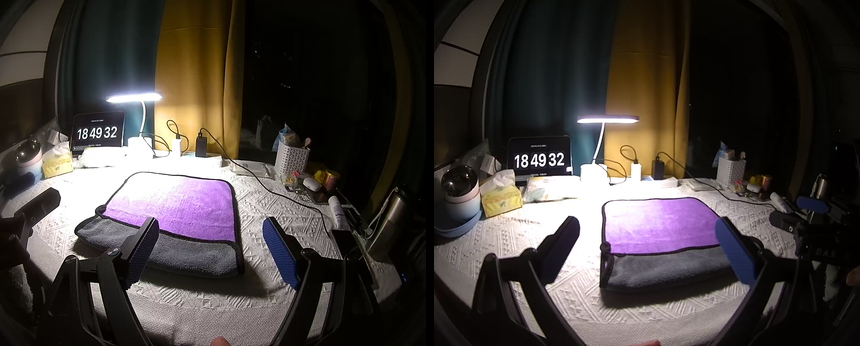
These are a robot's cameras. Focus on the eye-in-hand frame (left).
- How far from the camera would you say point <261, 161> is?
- About 63.5 centimetres
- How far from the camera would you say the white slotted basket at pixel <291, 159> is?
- About 49.9 centimetres
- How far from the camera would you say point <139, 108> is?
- About 55.3 centimetres
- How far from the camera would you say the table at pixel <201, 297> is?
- About 17.5 centimetres
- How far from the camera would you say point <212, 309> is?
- About 15.9 centimetres
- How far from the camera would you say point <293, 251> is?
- About 7.2 centimetres
